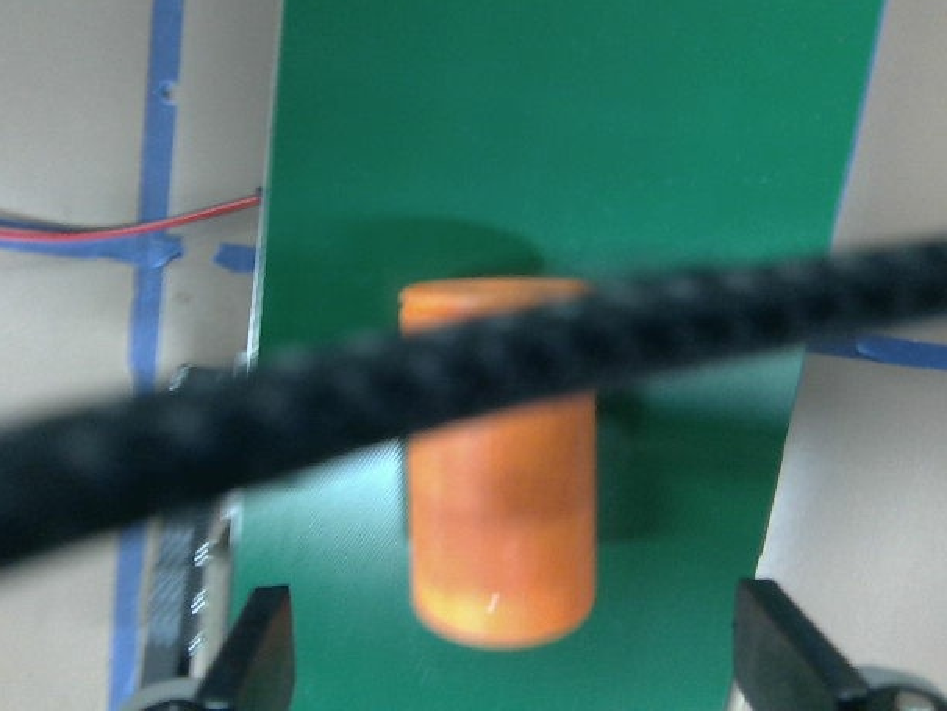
fingertips—the orange cylinder distance? [centimeters] -> 2.6cm
